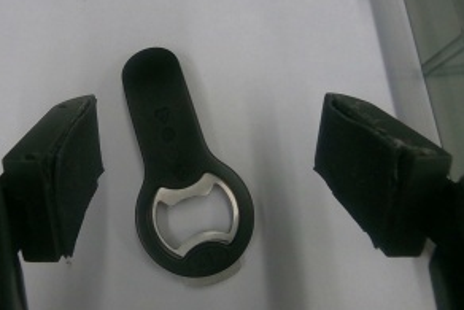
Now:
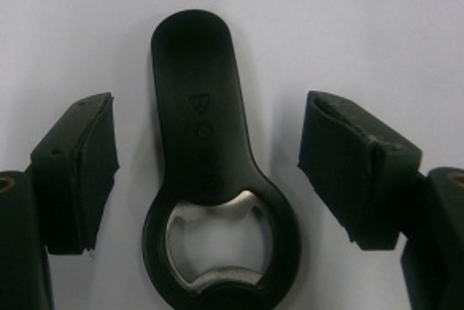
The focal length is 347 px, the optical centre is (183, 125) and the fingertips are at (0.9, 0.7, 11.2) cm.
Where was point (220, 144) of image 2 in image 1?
[182, 142]
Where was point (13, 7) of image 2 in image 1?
[16, 67]
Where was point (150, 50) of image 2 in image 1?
[122, 82]
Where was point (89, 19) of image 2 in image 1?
[75, 67]
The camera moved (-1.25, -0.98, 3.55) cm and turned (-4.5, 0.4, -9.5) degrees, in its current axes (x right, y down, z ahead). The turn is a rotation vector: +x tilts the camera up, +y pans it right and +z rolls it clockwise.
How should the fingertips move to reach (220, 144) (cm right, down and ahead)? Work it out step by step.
In image 1: (182, 142)
Lens distortion: small
Without the rotation = (182, 142) rotated by (4.5, -0.4, 9.5) degrees = (179, 114)
Disparity in x = 179 - 220 = -41 px
Pixels from centre = 179 - 183 = -4 px
Depth = (focal length × move right - pixels from centre × move ahead) / disparity = (347 × (-1.25) - (-4) × 3.55) / (-41) = (-433.75 - (-14.2)) / (-41) = -419.55 / (-41) = 10.2 cm
Right of the camera = (x - centre x) × depth / focal length = (220 - 183) × 10.2 / 347 = 1.1 cm
Down from the camera = (y - centre y) × depth / focal length = (144 - 125) × 10.2 / 347 = 0.6 cm
Offset = (right, down, depth) - fingertips = (1.1, 0.6, 10.2) - (0.9, 0.7, 11.2) = (0.2, -0.1, -1.0) cm
Between the fingers? yes
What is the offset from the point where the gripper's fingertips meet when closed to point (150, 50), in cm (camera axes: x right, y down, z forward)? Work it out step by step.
In image 1: (122, 82)
Lens distortion: small
Without the rotation = (122, 82) rotated by (4.5, -0.4, 9.5) degrees = (129, 44)
Disparity in x = 129 - 150 = -21 px
Pixels from centre = 129 - 183 = -54 px
Depth = (focal length × move right - pixels from centre × move ahead) / disparity = (347 × (-1.25) - (-54) × 3.55) / (-21) = (-433.75 - (-191.7)) / (-21) = -242.05 / (-21) = 11.5 cm
Right of the camera = (x - centre x) × depth / focal length = (150 - 183) × 11.5 / 347 = -1.1 cm
Down from the camera = (y - centre y) × depth / focal length = (50 - 125) × 11.5 / 347 = -2.5 cm
Offset = (right, down, depth) - fingertips = (-1.1, -2.5, 11.5) - (0.9, 0.7, 11.2) = (-2.0, -3.2, 0.3) cm
Between the fingers? no
